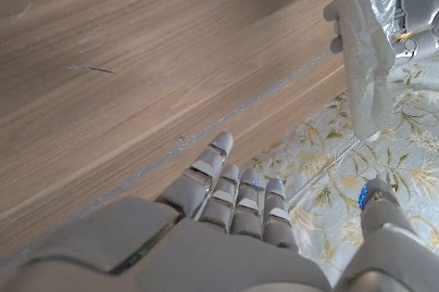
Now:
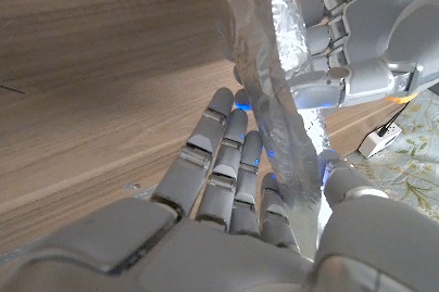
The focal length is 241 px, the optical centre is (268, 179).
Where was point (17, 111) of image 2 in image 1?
[107, 87]
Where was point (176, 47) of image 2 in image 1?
[217, 14]
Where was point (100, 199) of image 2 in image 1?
[155, 152]
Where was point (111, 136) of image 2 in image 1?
[166, 98]
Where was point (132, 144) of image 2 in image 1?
[179, 103]
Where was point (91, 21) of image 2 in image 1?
[159, 4]
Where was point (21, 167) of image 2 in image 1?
[106, 132]
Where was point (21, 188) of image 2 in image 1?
[105, 148]
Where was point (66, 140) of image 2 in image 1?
[136, 106]
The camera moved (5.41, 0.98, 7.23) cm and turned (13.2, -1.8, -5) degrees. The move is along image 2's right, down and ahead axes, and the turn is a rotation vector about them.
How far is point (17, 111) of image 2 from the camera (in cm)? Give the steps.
In image 1: (107, 87)
Lens distortion: small, but non-square pixels can throw off triangulation
Estimated depth: about 20.1 cm
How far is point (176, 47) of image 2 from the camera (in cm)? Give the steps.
In image 1: (217, 14)
Lens distortion: small, but non-square pixels can throw off triangulation
Estimated depth: about 24.0 cm
